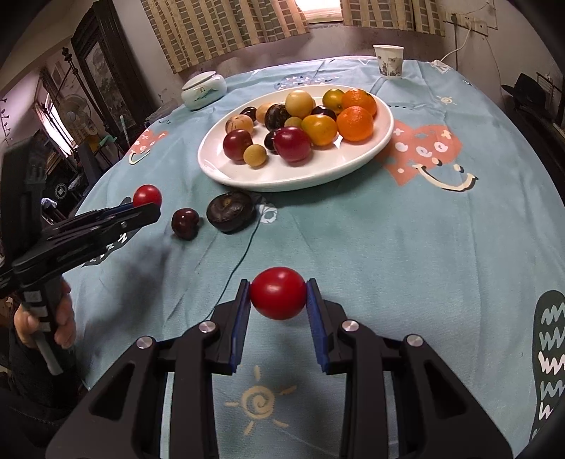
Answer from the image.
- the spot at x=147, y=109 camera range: 127.7 cm
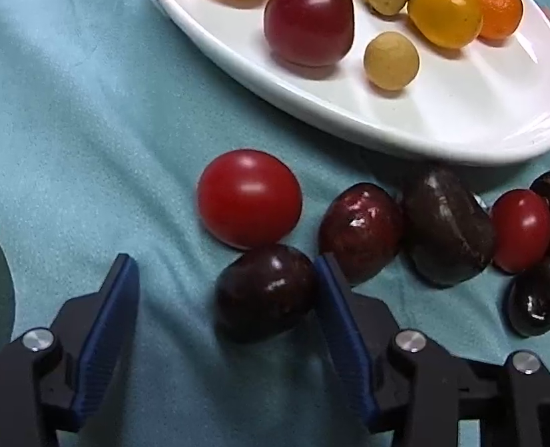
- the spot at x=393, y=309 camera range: 13.6 cm
